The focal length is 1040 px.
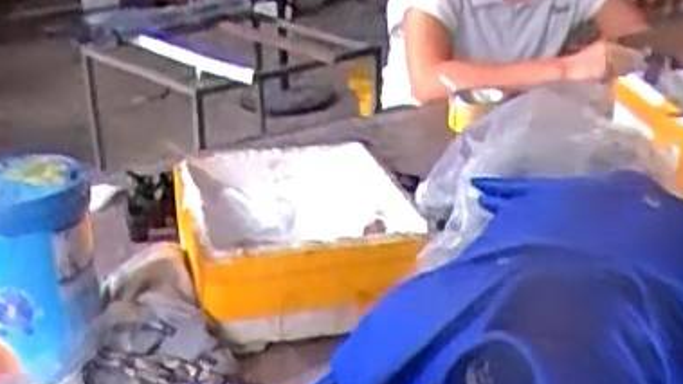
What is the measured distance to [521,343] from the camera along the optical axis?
709 mm

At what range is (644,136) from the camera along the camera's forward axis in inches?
45.40

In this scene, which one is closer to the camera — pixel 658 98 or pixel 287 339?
pixel 287 339

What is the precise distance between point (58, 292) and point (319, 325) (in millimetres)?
245

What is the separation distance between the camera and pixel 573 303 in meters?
0.707

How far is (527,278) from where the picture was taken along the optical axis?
0.741 m

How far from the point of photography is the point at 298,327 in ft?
3.286

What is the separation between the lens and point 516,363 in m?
0.718

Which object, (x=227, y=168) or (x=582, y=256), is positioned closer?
(x=582, y=256)

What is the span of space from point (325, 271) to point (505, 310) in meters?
0.258

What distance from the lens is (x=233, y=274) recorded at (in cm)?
98.8

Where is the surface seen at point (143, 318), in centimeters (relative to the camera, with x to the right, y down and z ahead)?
(-18.6, 11.9, 97.7)

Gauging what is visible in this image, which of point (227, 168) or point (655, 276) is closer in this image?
point (655, 276)

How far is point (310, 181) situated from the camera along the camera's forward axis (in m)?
1.183

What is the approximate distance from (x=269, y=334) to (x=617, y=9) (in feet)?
3.204

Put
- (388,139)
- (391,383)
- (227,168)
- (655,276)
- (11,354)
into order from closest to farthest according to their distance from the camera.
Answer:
(655,276), (391,383), (11,354), (227,168), (388,139)

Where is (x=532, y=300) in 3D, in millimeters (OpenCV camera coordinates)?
(134, 76, 732)

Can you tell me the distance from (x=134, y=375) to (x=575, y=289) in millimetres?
434

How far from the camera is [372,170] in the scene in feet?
3.805

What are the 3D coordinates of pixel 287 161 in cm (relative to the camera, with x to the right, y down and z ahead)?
(-6.2, -3.5, 119.5)

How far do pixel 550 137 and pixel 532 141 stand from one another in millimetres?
19

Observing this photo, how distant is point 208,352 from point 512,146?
401mm

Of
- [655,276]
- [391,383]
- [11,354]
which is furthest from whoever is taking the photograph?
[11,354]
